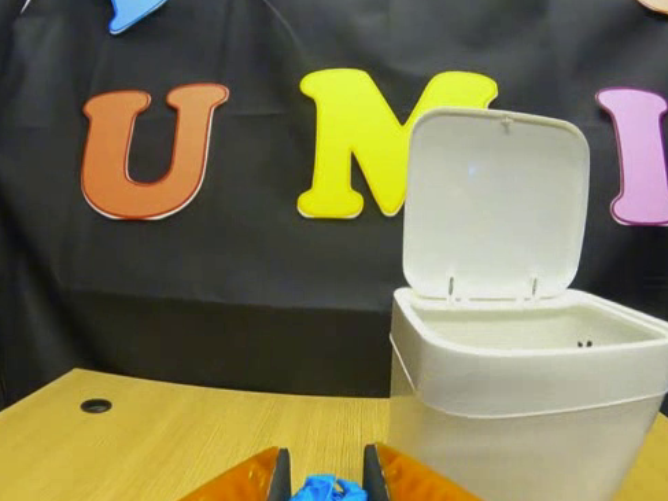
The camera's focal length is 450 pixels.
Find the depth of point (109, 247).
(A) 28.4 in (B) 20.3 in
(A)
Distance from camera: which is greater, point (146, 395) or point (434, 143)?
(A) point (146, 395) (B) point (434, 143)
(A)
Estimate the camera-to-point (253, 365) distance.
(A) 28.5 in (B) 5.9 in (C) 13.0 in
(A)
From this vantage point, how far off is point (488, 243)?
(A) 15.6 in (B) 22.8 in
(A)
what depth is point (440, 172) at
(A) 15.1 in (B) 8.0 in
(A)
